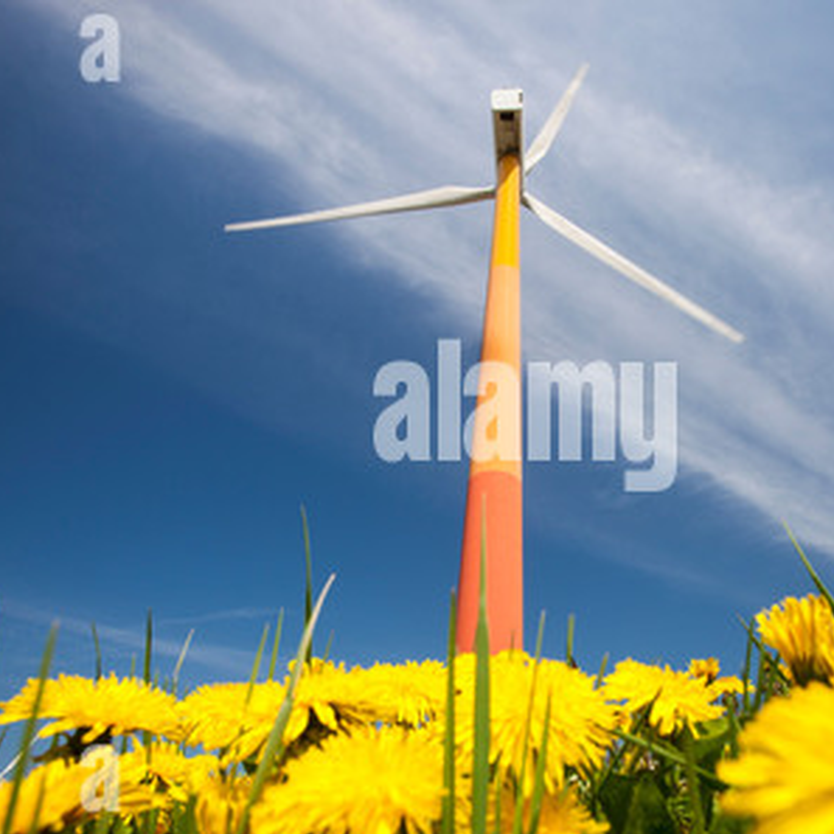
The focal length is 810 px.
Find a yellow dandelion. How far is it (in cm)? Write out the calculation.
Location: (358, 790)
Edges: (251, 818), (442, 770)
Span in pixels = √((442 - 251)² + (818 - 770)²) = 197 px
True span ≈ 4.4 cm
Depth = focal length × true span / span in pixels = 810 × 4.4 / 197 = 18.1 cm
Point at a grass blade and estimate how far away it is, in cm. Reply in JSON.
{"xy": [279, 720], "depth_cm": 18.5}
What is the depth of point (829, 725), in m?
0.151
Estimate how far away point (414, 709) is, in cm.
22.4
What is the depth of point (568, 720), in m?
0.205
